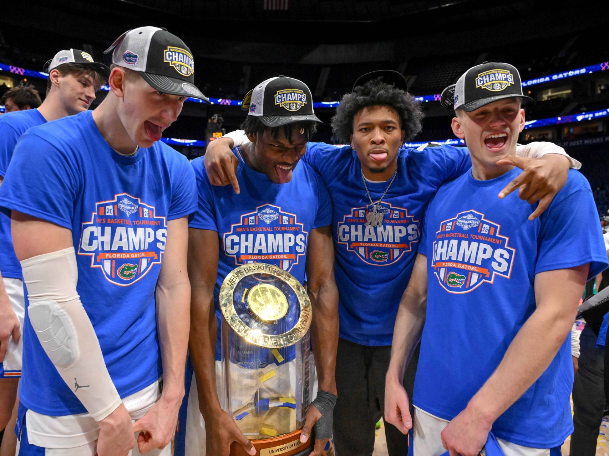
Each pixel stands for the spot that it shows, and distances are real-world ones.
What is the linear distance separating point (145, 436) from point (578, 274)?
1.47m

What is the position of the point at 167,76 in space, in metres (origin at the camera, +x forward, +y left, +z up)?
(1.30, 0.40, 0.44)

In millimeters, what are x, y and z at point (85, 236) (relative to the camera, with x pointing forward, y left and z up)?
(1287, 634, -24)

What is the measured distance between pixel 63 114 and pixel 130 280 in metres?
1.34

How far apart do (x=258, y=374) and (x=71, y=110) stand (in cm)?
165

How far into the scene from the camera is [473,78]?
1678mm

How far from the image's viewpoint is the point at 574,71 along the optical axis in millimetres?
16288

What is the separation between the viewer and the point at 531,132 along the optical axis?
1968 centimetres

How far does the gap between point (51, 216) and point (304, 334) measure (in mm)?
869

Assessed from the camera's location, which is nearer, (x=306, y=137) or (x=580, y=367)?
(x=306, y=137)

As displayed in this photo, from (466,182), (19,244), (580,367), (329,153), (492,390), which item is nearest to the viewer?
(19,244)

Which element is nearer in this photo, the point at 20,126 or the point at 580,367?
the point at 20,126

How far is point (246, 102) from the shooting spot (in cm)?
210

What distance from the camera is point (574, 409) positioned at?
3.11m

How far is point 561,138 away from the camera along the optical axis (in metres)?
18.1

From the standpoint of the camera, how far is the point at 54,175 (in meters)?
1.20

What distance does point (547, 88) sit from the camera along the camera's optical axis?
1914cm

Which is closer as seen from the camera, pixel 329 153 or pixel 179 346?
pixel 179 346

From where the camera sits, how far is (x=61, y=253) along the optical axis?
117 cm

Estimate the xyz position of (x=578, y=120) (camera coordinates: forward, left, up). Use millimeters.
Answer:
(16668, -10129, 3970)

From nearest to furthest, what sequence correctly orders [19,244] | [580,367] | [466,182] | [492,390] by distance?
[19,244], [492,390], [466,182], [580,367]

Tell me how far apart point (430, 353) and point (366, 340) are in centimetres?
52

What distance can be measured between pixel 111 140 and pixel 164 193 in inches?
9.2
